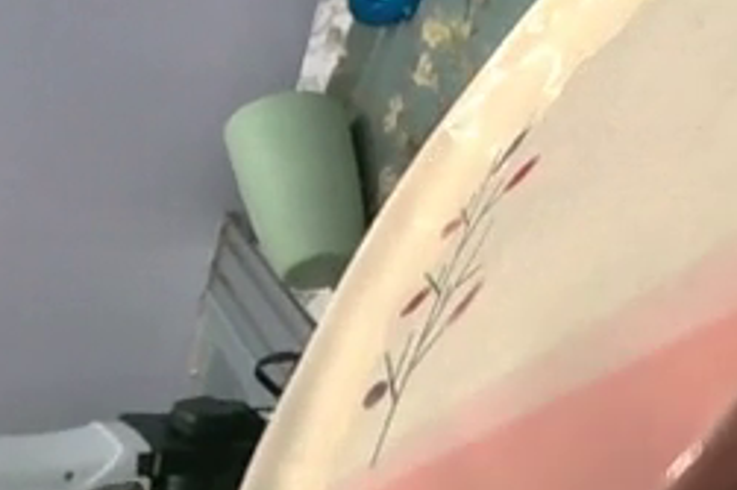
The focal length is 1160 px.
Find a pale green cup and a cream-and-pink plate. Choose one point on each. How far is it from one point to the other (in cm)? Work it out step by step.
Pale green cup: at (289, 142), depth ≈ 69.9 cm
Cream-and-pink plate: at (459, 465), depth ≈ 20.0 cm
Gap in the image plane ≈ 19.7 cm
Depth gap = 69.9 - 20.0 = 49.9 cm
Distance = √(gap in the image plane² + depth gap²) = √(19.7² + 49.9²) = 53.6 cm
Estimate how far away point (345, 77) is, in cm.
75.2
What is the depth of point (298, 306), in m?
0.811
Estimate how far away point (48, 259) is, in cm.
86.9
